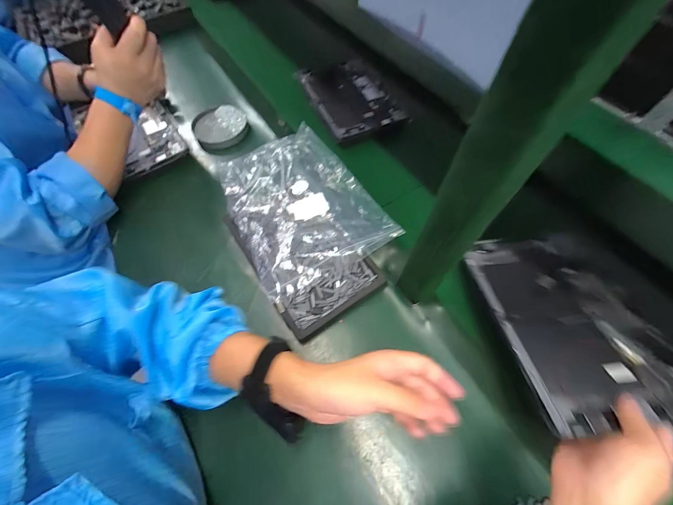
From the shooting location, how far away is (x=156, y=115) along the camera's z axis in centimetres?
59.9

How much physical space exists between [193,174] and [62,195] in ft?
0.63

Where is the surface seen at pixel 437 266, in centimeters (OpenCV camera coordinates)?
(11.6, 1.6, 33.2)

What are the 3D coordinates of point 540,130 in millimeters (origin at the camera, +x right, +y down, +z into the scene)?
(117, -70, 165)

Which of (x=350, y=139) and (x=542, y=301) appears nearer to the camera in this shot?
(x=542, y=301)

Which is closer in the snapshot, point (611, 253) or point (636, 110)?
point (611, 253)

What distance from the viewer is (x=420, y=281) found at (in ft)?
1.18

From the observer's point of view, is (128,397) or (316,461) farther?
(316,461)

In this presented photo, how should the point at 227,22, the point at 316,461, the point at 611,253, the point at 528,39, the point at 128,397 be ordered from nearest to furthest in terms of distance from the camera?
1. the point at 528,39
2. the point at 128,397
3. the point at 316,461
4. the point at 611,253
5. the point at 227,22

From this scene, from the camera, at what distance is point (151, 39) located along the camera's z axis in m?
0.45

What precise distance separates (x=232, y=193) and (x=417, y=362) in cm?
42.0

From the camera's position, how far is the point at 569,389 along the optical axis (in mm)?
297

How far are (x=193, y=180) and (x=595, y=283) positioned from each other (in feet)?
2.14

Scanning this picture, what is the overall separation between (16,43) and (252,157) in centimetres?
55.7

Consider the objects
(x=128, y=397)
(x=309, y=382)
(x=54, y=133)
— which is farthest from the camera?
(x=54, y=133)

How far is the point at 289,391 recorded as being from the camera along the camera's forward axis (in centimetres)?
25.4

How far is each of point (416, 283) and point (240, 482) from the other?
0.32 m

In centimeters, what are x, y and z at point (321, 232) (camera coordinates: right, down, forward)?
(-2.4, -3.2, 45.8)

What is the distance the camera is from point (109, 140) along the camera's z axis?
1.629 feet

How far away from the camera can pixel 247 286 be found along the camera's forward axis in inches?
17.70

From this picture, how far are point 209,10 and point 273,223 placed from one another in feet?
2.48

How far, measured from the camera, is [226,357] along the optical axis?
0.948 feet

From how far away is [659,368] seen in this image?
11.64 inches
